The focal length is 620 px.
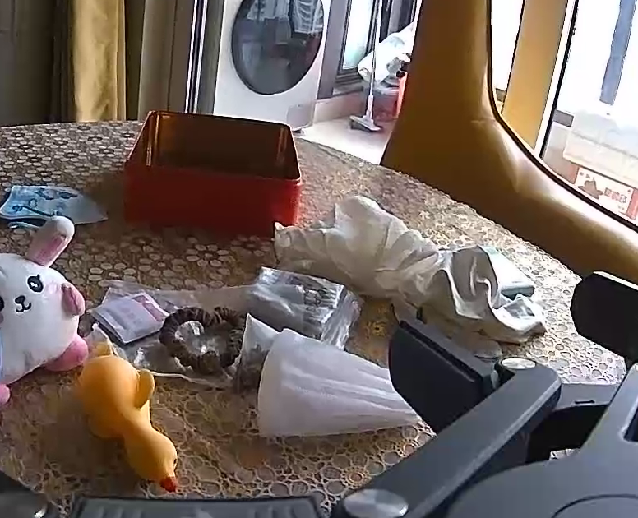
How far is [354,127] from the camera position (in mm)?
2768

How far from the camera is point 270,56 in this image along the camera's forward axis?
2192 mm

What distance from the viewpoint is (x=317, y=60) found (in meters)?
2.427

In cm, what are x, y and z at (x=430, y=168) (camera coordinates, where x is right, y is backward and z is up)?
(20.6, -110.9, 15.9)

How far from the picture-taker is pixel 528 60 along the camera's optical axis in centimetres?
117.7

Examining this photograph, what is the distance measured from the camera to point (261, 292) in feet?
1.686

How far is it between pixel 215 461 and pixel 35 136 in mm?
585

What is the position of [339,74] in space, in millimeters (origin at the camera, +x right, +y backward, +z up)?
(109, -2792, 852)

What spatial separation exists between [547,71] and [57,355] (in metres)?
1.100

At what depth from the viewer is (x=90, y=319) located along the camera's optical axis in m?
0.475

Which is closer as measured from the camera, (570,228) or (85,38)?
(570,228)

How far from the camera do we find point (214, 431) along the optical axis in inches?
15.84

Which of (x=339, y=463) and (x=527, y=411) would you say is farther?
(x=339, y=463)

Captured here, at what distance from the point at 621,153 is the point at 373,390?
2239mm

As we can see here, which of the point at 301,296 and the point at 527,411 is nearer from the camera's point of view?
the point at 527,411

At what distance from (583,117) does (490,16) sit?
1.476 m

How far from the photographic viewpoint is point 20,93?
5.778 feet
